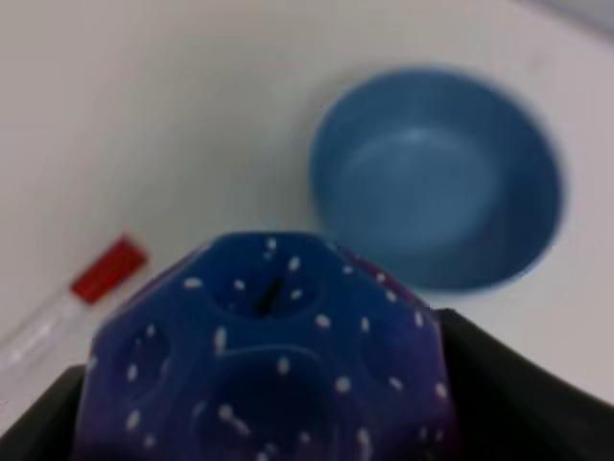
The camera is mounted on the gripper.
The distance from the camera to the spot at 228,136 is 343 millimetres.
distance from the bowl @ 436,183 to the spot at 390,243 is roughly 45 millimetres
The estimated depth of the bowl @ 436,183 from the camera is 328 millimetres.
